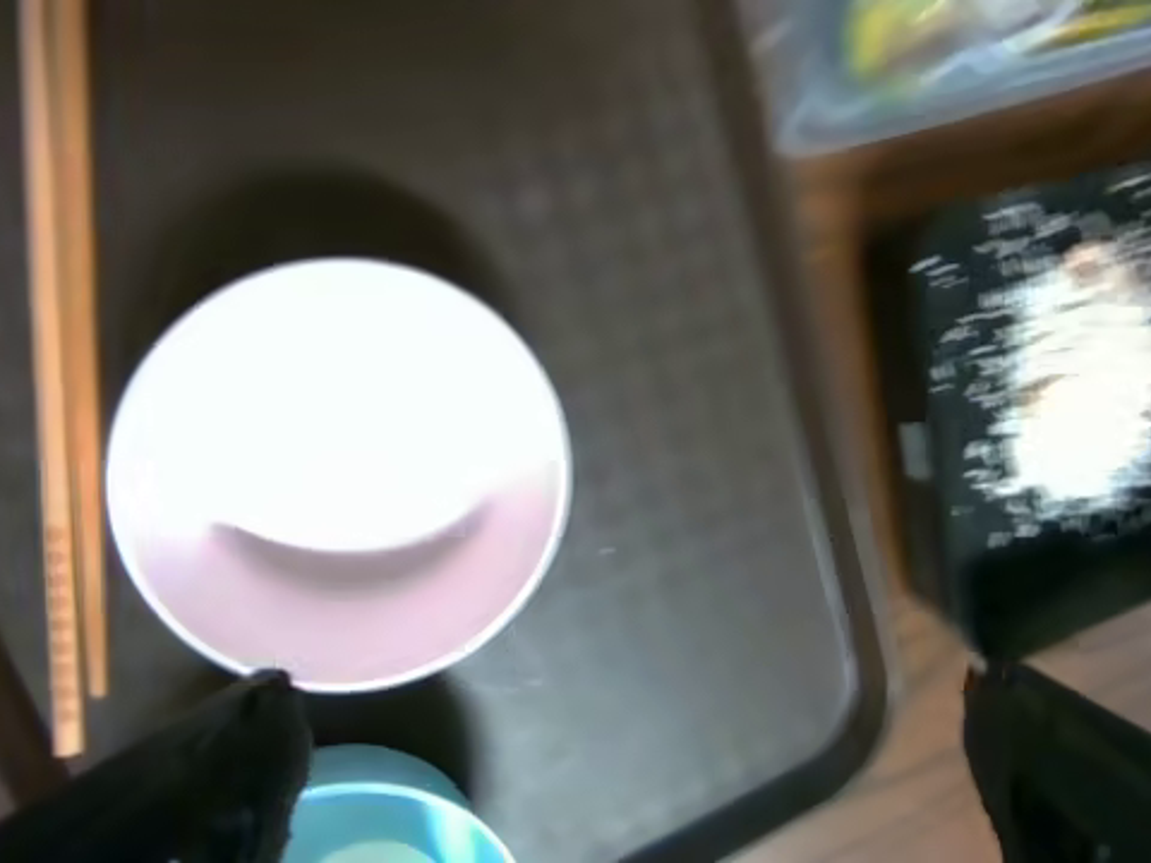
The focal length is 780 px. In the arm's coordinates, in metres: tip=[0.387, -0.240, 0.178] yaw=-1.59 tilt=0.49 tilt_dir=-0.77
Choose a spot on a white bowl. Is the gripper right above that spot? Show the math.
White bowl: at (336, 471)
Going straight down, the gripper lands at: (441, 477)
Gap right in the image ~ -0.033 m
Gap up in the image ~ 0.003 m
Image right, in the arm's axes = (cos(yaw), sin(yaw)) = (cos(-1.59), sin(-1.59)) = (-0.019, -1.000)
Image up, in the arm's axes = (-sin(yaw), cos(yaw)) = (1.000, -0.019)
Move = gap right * image right + gap up * image up = -0.033 * (-0.019, -1.000) + 0.003 * (1.000, -0.019) = (0.004, 0.033) m
Goal = tip + move = (0.387, -0.240) + (0.004, 0.033) = (0.391, -0.207) m
Distance to move = sqrt(0.004**2 + 0.033**2) = 0.033 m
Lined up (within 0.02 m)? 0.033 >= 0.02, so no
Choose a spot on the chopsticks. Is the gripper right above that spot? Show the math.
Chopsticks: at (63, 360)
Going straight down, the gripper lands at: (441, 477)
Gap right in the image ~ -0.108 m
Gap up in the image ~ 0.039 m
Image right, in the arm's axes = (cos(yaw), sin(yaw)) = (cos(-1.59), sin(-1.59)) = (-0.019, -1.000)
Image up, in the arm's axes = (-sin(yaw), cos(yaw)) = (1.000, -0.019)
Move = gap right * image right + gap up * image up = -0.108 * (-0.019, -1.000) + 0.039 * (1.000, -0.019) = (0.041, 0.107) m
Goal = tip + move = (0.387, -0.240) + (0.041, 0.107) = (0.428, -0.133) m
Distance to move = sqrt(0.041**2 + 0.107**2) = 0.115 m
Lined up (within 0.02 m)? 0.115 >= 0.02, so no
